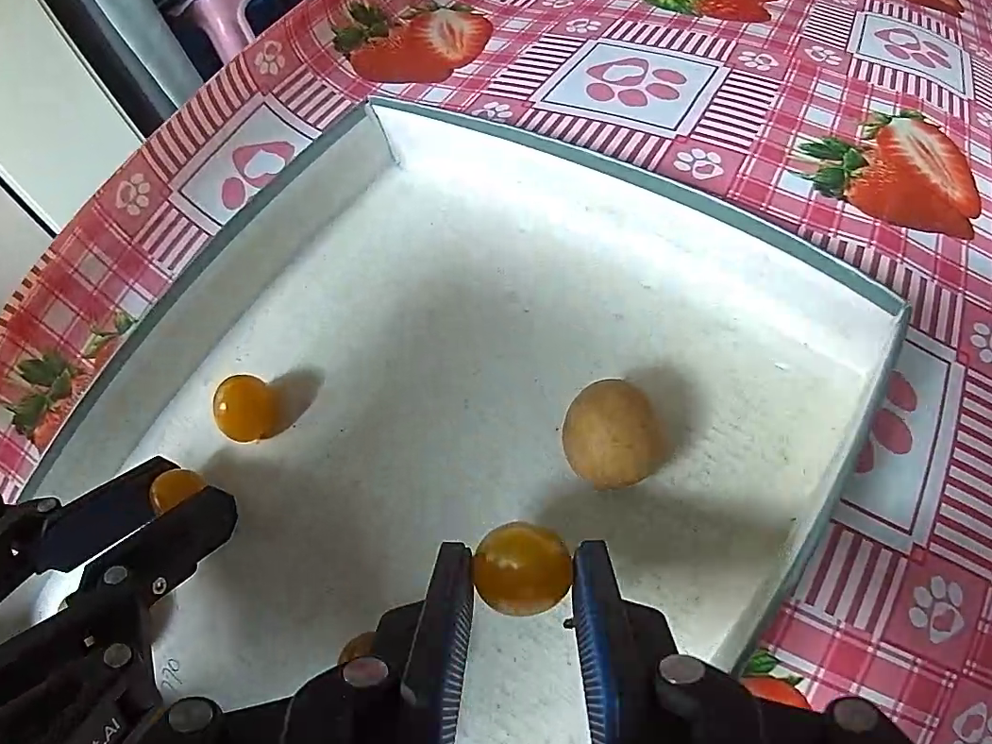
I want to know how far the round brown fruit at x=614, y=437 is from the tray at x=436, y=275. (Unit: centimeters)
Approximately 9.6 centimeters.
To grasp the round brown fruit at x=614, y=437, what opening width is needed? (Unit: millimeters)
My estimate is 24 millimeters.
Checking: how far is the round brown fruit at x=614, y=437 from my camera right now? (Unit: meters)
Somewhere near 0.135 meters.
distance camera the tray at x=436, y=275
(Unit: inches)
The depth is 7.7 inches.
